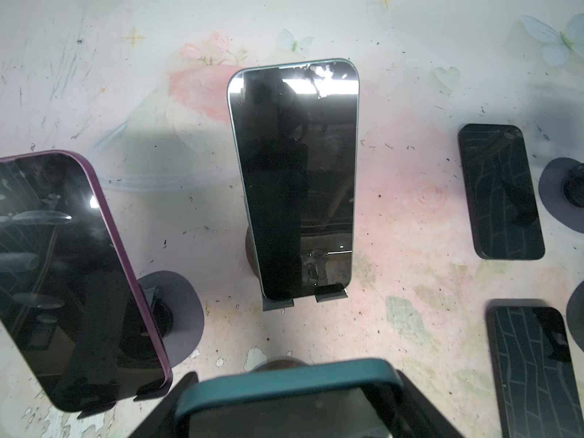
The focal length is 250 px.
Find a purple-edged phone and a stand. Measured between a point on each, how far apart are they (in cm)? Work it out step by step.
Purple-edged phone: pixel (46, 272), depth ≈ 13.3 cm
Stand: pixel (278, 304), depth ≈ 19.4 cm
Gap in the image plane ≈ 12.7 cm
Depth gap = 19.4 - 13.3 = 6.1 cm
Straight-line distance = √(gap in the image plane² + depth gap²) = √(12.7² + 6.1²) = 14.1 cm
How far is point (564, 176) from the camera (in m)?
0.285
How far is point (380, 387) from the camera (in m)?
0.075
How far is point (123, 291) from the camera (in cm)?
14.3
